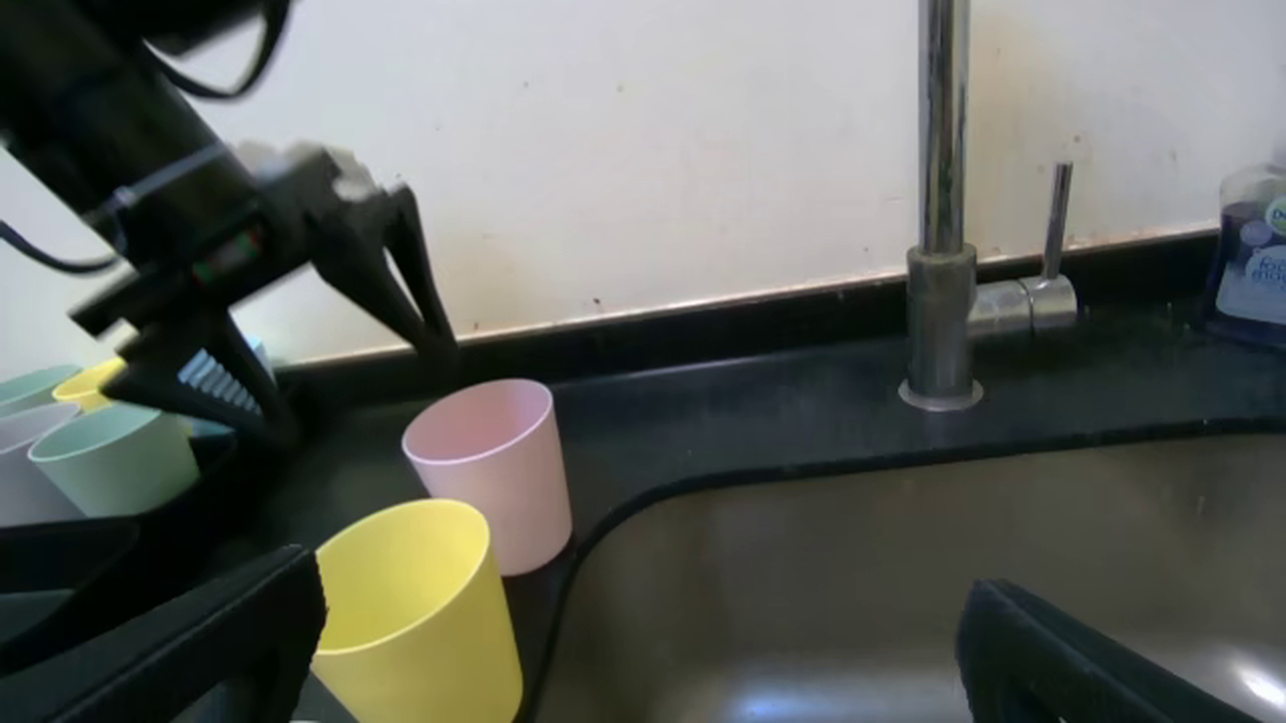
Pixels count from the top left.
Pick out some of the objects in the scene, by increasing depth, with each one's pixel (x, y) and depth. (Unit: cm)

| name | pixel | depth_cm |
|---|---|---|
| yellow cup | [418, 625] | 21.5 |
| pink cup | [495, 446] | 36.5 |
| metal faucet | [947, 310] | 37.9 |
| dish soap bottle | [1244, 298] | 40.5 |
| stainless steel sink | [840, 597] | 41.4 |

